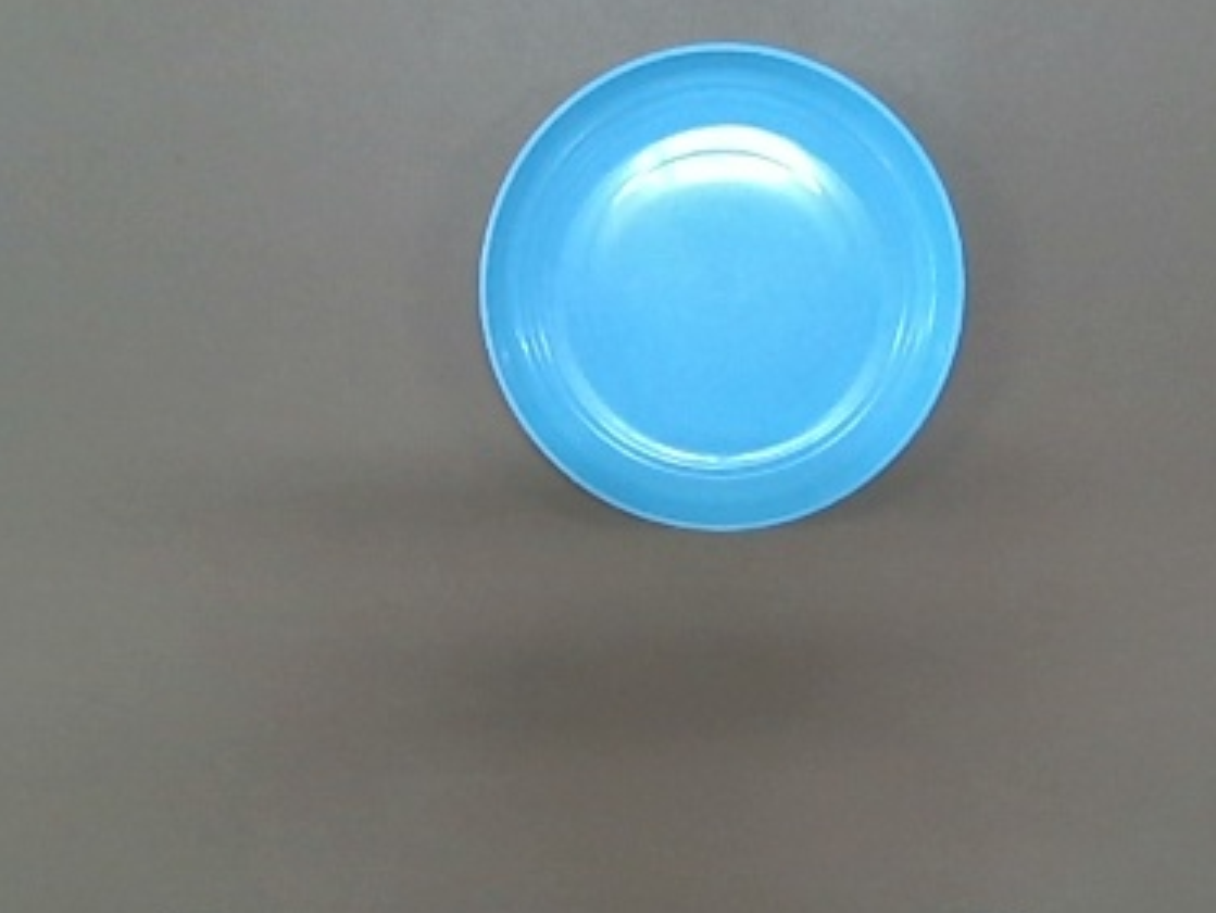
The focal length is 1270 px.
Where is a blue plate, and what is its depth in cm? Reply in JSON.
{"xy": [722, 282], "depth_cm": 53.1}
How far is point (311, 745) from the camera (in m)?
0.576
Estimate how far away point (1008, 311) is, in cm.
54.2
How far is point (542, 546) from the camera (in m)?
0.559
